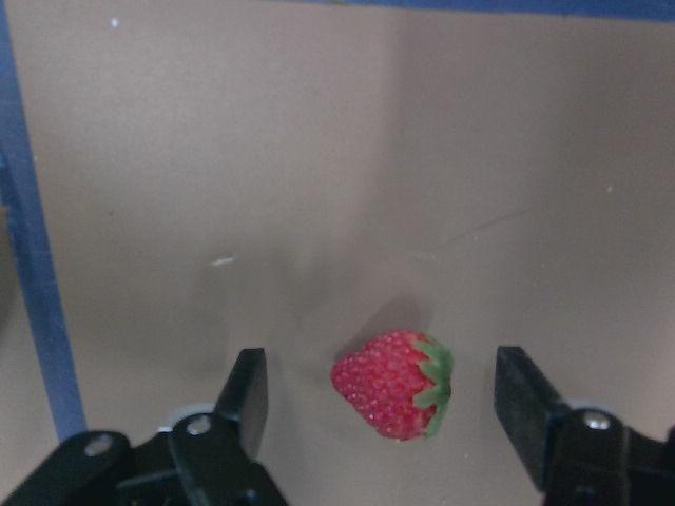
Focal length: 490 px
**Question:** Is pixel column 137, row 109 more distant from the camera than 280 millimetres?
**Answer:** No.

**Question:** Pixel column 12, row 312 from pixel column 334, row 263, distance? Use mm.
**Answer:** 93 millimetres.

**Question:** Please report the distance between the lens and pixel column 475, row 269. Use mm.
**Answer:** 154 millimetres.

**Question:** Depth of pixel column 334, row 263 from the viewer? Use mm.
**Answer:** 147 millimetres.

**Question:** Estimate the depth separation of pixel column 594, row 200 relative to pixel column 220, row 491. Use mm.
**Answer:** 70 millimetres.

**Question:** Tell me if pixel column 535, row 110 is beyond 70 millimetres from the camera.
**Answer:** Yes.

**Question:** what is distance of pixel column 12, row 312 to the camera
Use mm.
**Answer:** 140 millimetres.

